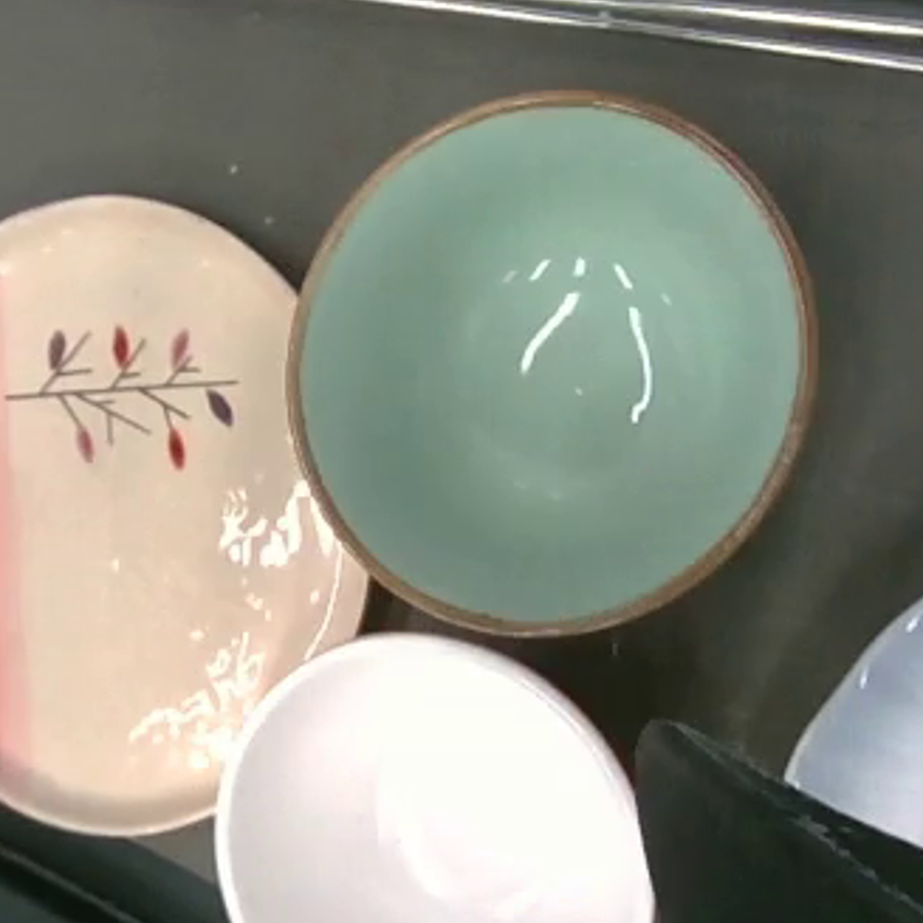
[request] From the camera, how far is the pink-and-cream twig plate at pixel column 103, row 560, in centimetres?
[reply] 37.3 cm
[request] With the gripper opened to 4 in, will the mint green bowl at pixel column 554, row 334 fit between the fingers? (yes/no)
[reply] no
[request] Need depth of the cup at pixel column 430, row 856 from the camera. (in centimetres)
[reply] 32.3 cm
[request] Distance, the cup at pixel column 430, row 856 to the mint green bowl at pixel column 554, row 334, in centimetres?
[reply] 15.1 cm
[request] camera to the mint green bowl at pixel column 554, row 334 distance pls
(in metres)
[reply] 0.284 m
